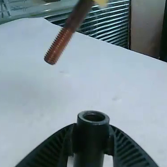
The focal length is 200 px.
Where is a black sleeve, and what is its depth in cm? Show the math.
Location: (89, 157)
Opposite edges: (72, 143), (108, 143)
Span in pixels = 108 - 72 = 36 px
Physical span ≈ 2.2 cm
Depth = focal length · physical span / span in pixels = 200 · 2.2 / 36 = 12.2 cm
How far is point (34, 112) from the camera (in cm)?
30.7
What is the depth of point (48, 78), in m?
0.39
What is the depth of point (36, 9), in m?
0.83
